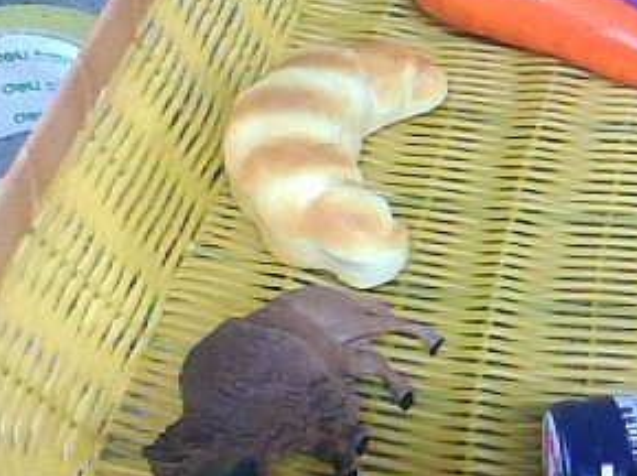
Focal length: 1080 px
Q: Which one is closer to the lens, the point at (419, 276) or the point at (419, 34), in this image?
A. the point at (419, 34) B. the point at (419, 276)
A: B.
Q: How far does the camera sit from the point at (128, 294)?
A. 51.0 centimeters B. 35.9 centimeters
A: B.
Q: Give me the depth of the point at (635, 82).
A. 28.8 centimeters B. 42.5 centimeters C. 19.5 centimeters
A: B.
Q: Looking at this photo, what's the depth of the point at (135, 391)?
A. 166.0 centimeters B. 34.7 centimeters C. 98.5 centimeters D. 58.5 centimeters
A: B.
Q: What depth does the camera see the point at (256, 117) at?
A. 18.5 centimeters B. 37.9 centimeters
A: B.
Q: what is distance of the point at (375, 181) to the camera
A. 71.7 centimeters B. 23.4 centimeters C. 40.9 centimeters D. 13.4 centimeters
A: C.
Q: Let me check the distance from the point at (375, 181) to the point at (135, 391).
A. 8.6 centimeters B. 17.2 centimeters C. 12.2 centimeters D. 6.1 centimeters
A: C.
